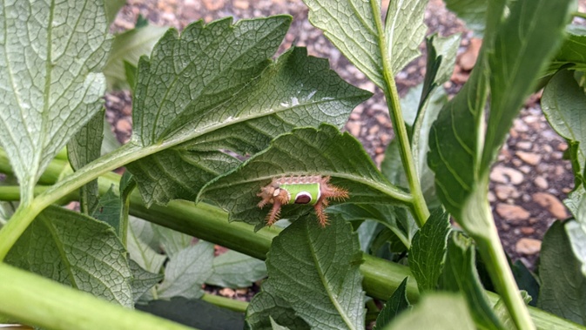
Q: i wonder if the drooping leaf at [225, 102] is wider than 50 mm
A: Nope.
